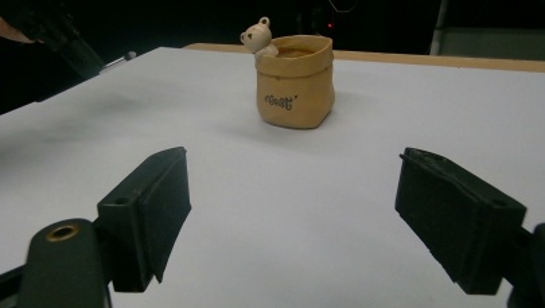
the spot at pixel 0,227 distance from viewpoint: 9.7 in
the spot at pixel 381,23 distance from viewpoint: 61.2 in
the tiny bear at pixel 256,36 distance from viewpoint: 10.6 in
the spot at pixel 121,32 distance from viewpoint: 31.5 in
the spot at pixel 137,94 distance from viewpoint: 18.0 in
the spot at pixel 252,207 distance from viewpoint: 8.9 in
